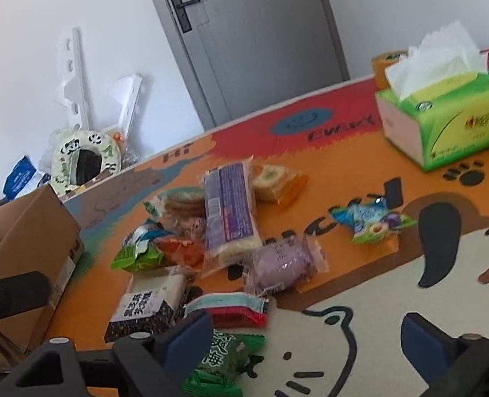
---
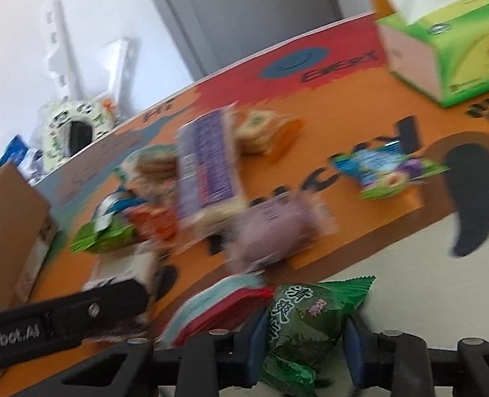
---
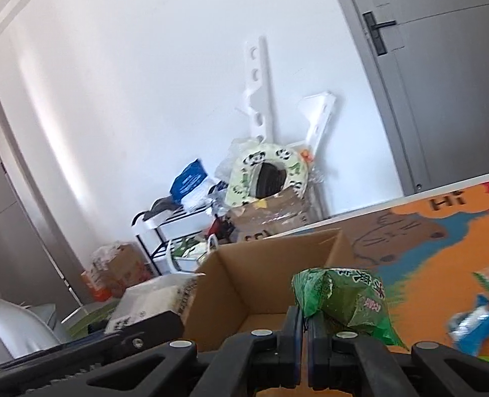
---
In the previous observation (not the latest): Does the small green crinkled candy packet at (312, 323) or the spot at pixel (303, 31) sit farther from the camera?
the spot at pixel (303, 31)
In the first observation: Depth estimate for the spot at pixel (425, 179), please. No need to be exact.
roughly 31 cm
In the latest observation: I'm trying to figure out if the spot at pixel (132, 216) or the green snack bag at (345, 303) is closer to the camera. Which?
the green snack bag at (345, 303)
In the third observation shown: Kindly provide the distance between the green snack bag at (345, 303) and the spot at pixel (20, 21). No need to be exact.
roughly 299 cm
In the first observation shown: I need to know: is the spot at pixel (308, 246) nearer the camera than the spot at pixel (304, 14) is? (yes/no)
yes
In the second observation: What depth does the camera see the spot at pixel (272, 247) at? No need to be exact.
roughly 19 cm
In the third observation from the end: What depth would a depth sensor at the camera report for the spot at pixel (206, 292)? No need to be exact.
roughly 30 cm
